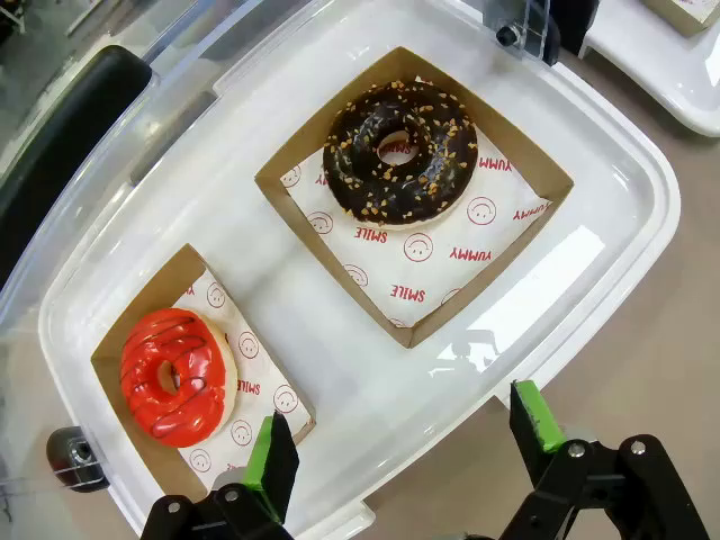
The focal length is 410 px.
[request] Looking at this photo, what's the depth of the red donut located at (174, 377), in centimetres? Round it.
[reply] ~25 cm
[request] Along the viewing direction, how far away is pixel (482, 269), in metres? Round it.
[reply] ~0.23 m
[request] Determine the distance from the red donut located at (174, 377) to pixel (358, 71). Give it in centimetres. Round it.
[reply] ~25 cm
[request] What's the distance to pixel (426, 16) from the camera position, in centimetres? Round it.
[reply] ~26 cm
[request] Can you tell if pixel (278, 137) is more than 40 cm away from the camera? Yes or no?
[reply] No
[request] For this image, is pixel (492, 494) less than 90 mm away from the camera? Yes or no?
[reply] No
